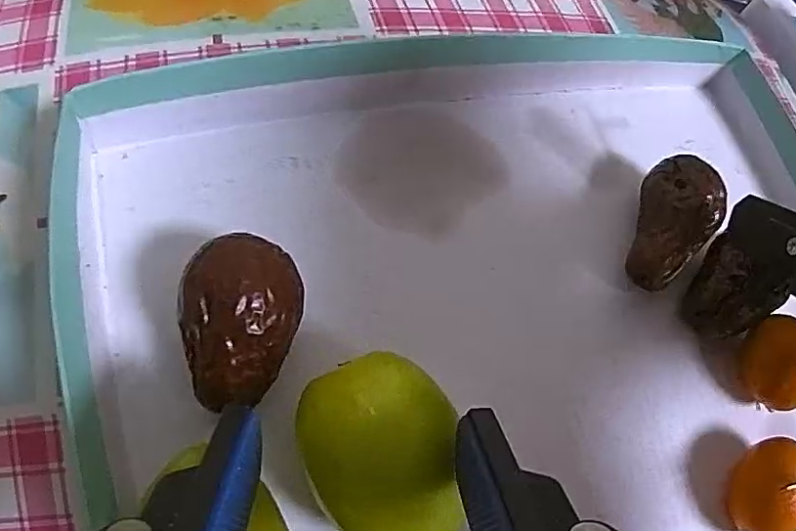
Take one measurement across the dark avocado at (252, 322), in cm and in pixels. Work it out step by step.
Real size ≈ 3.0 cm
Edge pixels: (178, 322), (301, 322)
Size in pixels = 301 - 178 = 123 px
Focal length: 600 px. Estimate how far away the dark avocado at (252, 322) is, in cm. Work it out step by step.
Depth = focal length · real size / size in pixels = 600 · 3.0 / 123 = 14.6 cm
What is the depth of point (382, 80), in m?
0.201
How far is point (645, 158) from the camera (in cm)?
22.6
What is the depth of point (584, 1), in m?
0.264
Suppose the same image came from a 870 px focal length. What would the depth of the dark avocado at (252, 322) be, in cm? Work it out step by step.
Depth = focal length · real size / size in pixels = 870 · 3.0 / 123 = 21.2 cm
